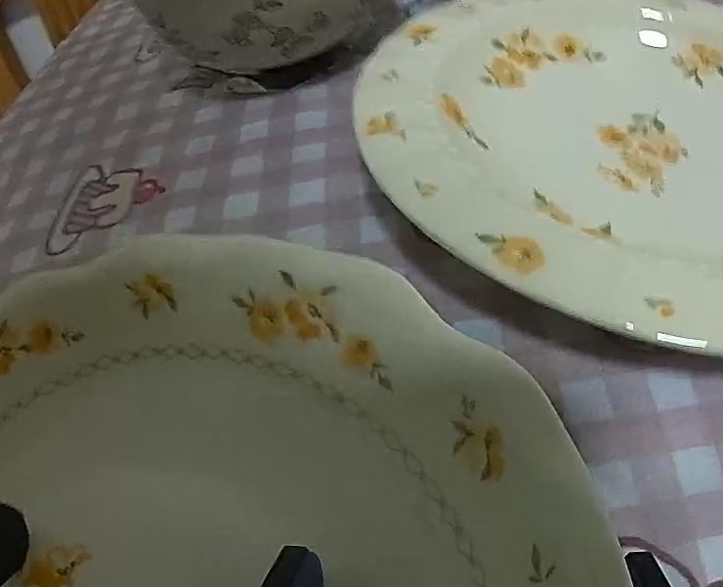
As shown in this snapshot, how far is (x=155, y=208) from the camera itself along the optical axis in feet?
0.744

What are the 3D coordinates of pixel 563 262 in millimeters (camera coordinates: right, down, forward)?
(46, -8, 134)

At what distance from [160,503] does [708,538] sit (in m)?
0.136

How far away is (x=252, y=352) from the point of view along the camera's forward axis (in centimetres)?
15.0

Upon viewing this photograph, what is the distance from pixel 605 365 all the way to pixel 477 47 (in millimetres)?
136

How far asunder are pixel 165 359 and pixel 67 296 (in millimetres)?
36

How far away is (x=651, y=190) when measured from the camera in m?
0.185

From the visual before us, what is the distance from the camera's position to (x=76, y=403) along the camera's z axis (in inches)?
6.08

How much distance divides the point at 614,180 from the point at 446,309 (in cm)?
7.6

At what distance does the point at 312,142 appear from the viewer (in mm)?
236

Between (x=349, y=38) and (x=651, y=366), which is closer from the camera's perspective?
(x=651, y=366)

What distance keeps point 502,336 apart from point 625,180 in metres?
0.077

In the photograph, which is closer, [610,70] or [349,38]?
[610,70]

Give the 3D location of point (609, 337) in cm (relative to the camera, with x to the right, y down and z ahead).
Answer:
(6.8, 1.1, 15.7)

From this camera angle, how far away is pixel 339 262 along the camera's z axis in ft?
0.472

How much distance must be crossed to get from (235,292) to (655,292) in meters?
0.102

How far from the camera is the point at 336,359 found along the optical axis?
0.458 ft

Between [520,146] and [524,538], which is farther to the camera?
[520,146]

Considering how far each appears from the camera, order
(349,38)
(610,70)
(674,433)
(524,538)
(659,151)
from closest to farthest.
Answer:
(524,538) → (674,433) → (659,151) → (610,70) → (349,38)

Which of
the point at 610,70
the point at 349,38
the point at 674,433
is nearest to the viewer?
the point at 674,433

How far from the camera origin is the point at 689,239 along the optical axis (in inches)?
6.59

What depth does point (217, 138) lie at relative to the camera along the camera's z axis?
250 mm

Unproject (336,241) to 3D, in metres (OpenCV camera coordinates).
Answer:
(-0.008, -0.017, 0.197)
